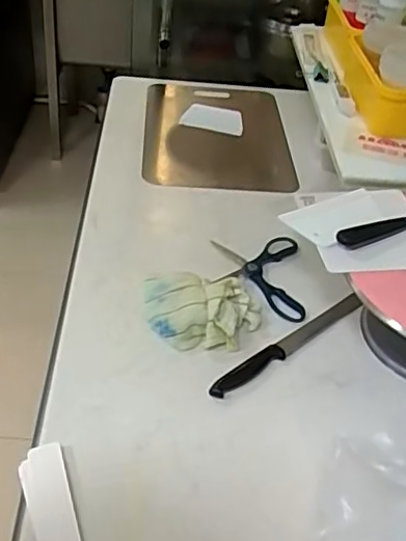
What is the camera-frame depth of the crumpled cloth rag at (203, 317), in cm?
84.9
